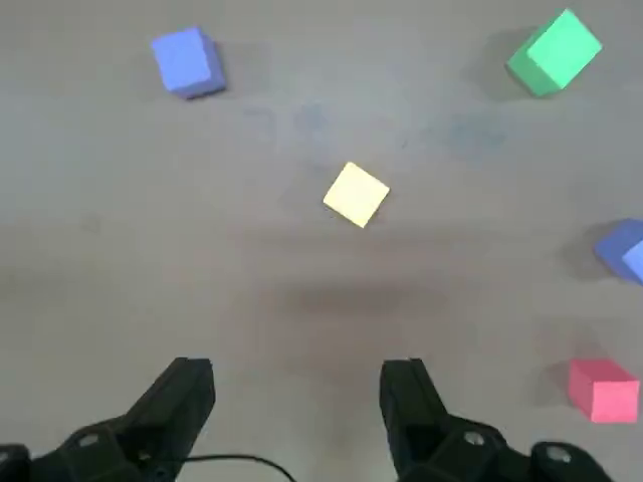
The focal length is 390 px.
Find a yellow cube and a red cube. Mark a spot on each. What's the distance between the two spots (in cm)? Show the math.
Yellow cube: at (357, 195), depth ≈ 48.5 cm
Red cube: at (602, 388), depth ≈ 51.7 cm
Gap in the image plane ≈ 41.9 cm
Depth gap = 51.7 - 48.5 = 3.2 cm
Total distance = √(gap in the image plane² + depth gap²) = √(41.9² + 3.2²) = 42.0 cm
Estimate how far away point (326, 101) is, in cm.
51.8
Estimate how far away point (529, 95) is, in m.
0.503
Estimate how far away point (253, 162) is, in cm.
53.9
